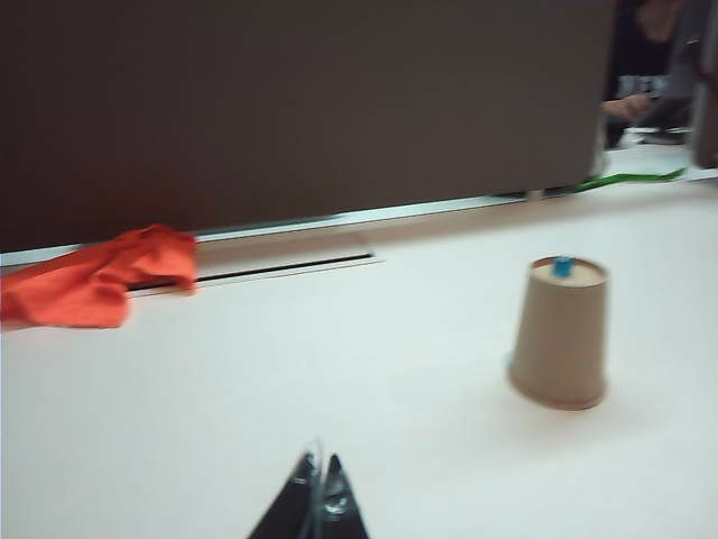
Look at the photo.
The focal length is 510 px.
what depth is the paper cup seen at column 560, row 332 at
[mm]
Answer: Maybe 348 millimeters.
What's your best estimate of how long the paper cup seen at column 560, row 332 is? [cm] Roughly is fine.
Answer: close to 11 centimeters
